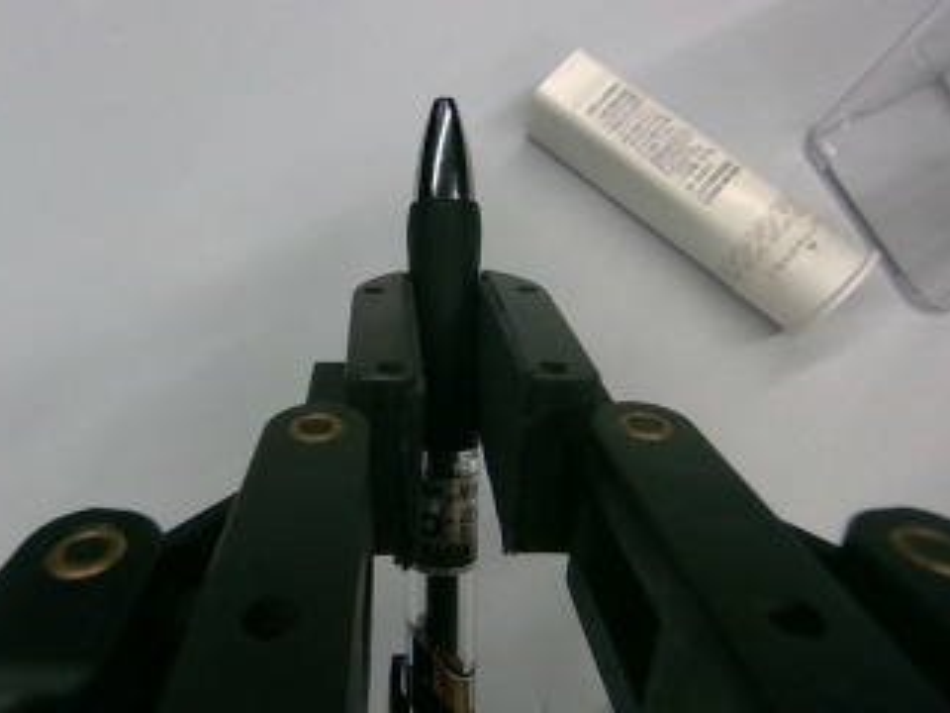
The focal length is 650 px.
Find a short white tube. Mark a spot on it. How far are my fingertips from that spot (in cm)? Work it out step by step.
Where the fingertips would meet: at (459, 393), depth ≈ 11.2 cm
Short white tube: at (770, 248), depth ≈ 14.7 cm
Ahead = object depth − fingertip depth = 14.7 − 11.2 = 3.5 cm
Right of the fingertips ≈ 7.5 cm
Down from the fingertips ≈ -3.1 cm
Distance = √(ahead² + right² + down²) = √(3.5² + 7.5² + (-3.1)²) = 8.8 cm
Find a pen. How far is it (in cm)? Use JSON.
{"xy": [440, 212], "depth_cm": 11.4}
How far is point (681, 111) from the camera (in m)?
0.181
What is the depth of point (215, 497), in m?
0.163
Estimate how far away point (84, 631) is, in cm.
5.1
